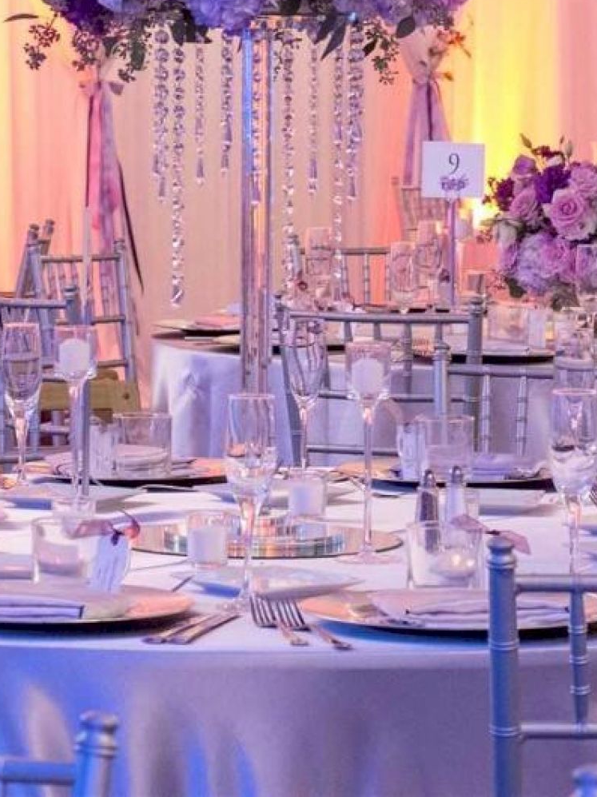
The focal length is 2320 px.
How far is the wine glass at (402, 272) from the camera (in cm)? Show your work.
Edges: (402, 241), (402, 312)
Real span ≈ 18.1 cm
Apparent span = 312 - 241 = 71 px
Depth = focal length · real span / apparent span = 2320 · 18.1 / 71 = 591.4 cm
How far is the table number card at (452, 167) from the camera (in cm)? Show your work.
Edges: (420, 170), (485, 170)
Real span ≈ 15.0 cm
Apparent span = 485 - 420 = 65 px
Depth = focal length · real span / apparent span = 2320 · 15.0 / 65 = 535.4 cm
